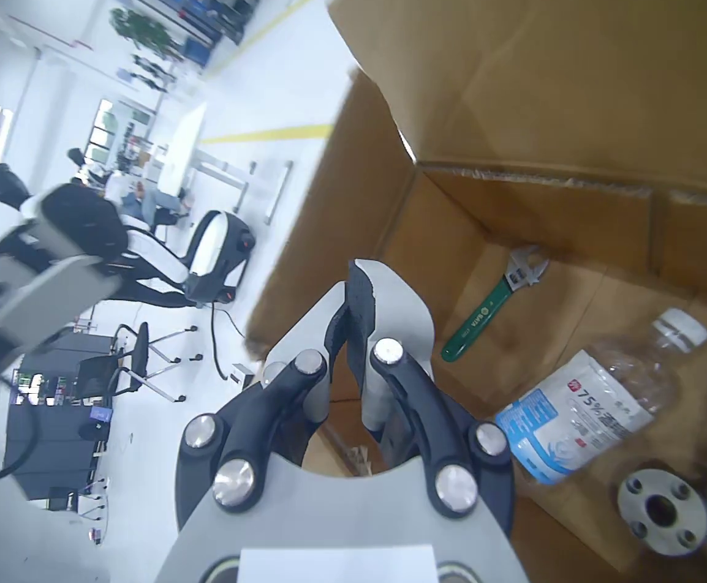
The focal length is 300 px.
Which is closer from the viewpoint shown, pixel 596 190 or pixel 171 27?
pixel 596 190

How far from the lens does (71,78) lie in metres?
4.175

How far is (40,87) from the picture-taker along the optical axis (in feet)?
12.961

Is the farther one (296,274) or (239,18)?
(239,18)

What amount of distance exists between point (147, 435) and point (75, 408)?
1898 mm

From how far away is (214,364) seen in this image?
2.231 meters

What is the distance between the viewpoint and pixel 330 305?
0.113 meters

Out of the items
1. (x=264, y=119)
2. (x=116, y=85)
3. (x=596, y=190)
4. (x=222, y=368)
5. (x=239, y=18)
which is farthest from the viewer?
(x=116, y=85)

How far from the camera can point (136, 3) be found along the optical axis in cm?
371.9

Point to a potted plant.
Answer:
(138, 31)

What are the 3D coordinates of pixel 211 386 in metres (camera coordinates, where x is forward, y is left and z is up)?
(2.186, 1.072, -0.712)

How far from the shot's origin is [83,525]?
3.813 meters

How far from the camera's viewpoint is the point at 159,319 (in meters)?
3.220

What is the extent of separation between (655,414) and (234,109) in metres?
3.951

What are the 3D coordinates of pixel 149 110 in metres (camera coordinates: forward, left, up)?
(4.748, 3.515, 3.103)

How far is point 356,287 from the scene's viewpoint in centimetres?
11.5

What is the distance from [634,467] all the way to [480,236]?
23.7 centimetres

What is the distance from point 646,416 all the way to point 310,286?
0.236 metres

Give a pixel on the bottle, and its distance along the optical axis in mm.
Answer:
[585, 413], 195 mm
